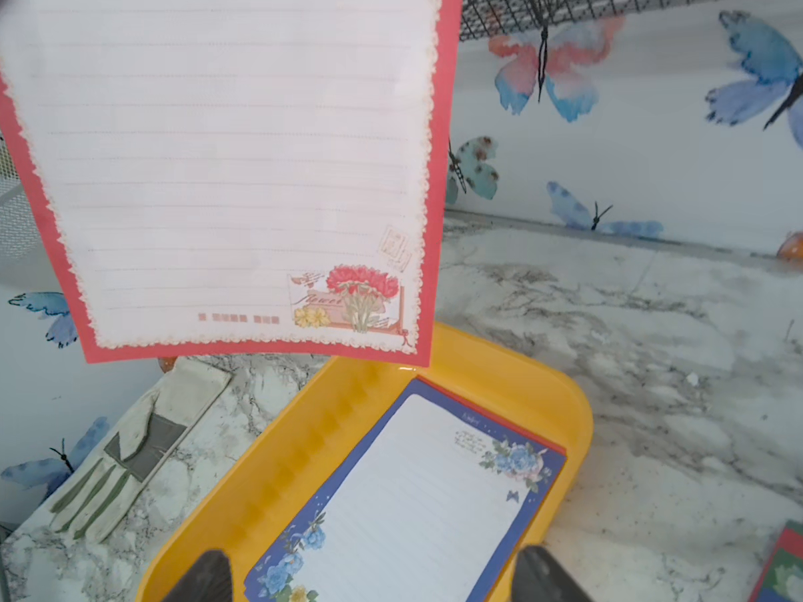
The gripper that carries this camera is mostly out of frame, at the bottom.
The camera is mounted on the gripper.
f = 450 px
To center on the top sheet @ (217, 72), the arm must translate left.
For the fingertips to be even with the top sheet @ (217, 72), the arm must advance 4.0 in.
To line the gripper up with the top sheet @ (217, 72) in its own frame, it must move 3.6 in up.
